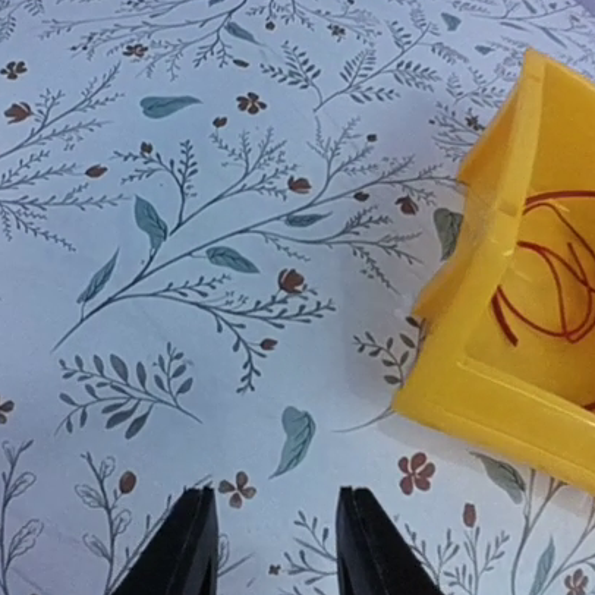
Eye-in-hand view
Input: Is the gripper currently to the right of the yellow three-compartment bin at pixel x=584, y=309, so that it must move left? Yes or no?
Output: No
Input: How far away does the yellow three-compartment bin sit from the point where this was shot? Report lengths in inches. Number only.
Output: 8.9
